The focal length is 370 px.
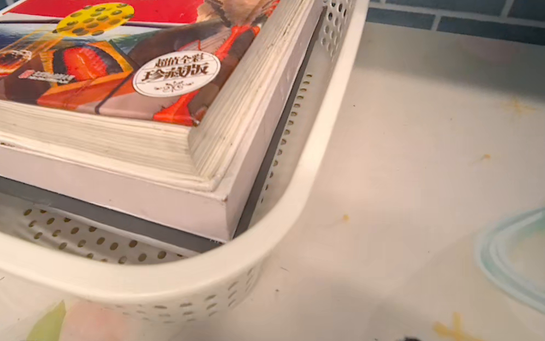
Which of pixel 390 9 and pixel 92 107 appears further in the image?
pixel 390 9

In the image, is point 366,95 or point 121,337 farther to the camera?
point 366,95

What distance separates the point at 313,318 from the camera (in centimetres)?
21.1

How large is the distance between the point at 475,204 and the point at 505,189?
0.026m

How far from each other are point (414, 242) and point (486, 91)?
0.184 meters

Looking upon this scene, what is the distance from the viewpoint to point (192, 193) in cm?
15.5

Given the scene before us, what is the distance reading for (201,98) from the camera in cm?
13.0

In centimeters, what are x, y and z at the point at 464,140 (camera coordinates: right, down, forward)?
(14.4, -2.3, 30.9)

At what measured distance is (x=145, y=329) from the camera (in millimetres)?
200

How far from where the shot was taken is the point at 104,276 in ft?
0.412

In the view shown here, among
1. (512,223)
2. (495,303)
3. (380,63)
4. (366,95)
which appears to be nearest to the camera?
(495,303)

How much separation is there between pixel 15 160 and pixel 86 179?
0.050 meters

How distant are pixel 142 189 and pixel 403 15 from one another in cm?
40.0

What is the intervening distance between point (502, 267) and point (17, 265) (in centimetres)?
25.0

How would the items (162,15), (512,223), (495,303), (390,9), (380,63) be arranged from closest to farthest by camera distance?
(162,15) < (495,303) < (512,223) < (380,63) < (390,9)

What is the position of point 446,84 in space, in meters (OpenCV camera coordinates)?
(0.155, -0.076, 0.361)

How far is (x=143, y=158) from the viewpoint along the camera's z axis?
13.9 centimetres

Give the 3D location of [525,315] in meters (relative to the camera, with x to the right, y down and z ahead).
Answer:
(0.128, 0.069, 0.221)

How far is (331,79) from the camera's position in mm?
204

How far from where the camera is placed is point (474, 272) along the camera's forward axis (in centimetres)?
23.6

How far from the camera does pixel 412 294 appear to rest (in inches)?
8.84

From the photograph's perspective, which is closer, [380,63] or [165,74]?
[165,74]

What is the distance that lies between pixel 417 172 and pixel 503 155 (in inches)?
2.64
